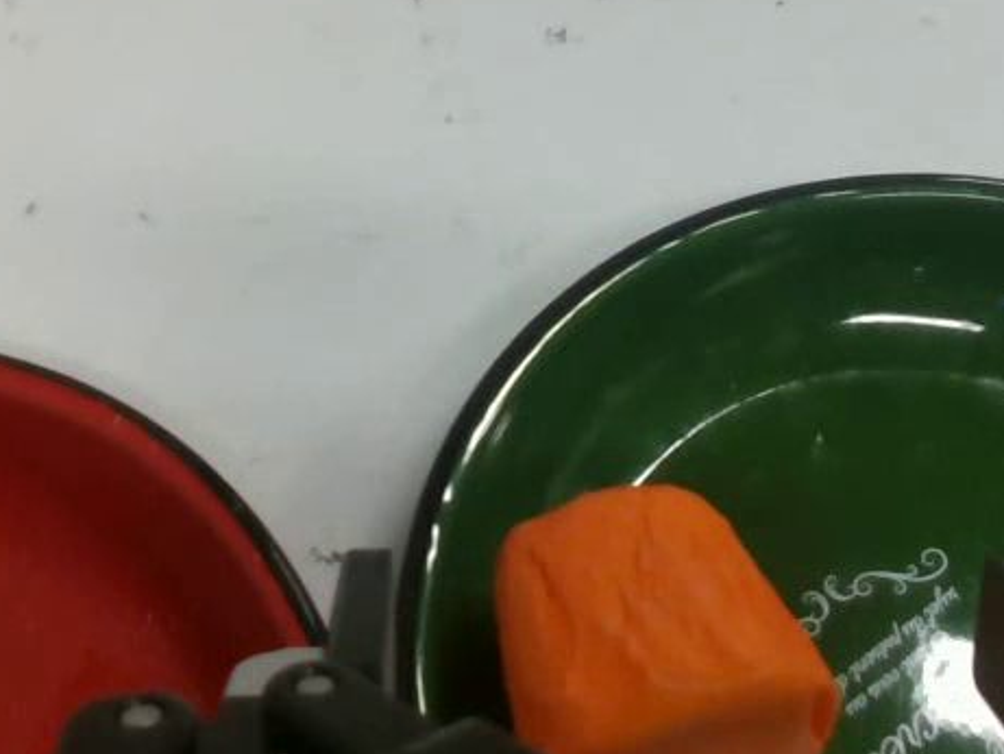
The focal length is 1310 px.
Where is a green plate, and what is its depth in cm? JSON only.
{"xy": [987, 332], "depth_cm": 29.8}
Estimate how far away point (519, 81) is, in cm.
35.1
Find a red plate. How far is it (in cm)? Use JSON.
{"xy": [27, 552], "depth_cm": 28.7}
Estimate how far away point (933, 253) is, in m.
0.29
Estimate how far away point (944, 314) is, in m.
0.30
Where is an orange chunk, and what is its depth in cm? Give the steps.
Position in the image: (660, 650)
Opposite edges: (500, 652), (809, 633)
Size in pixels = sqrt((809 - 500)**2 + (652 - 633)**2) = 310 px
Real size ~ 5.4 cm
Depth = focal length * real size / size in pixels = 1310 * 5.4 / 310 = 22.8 cm
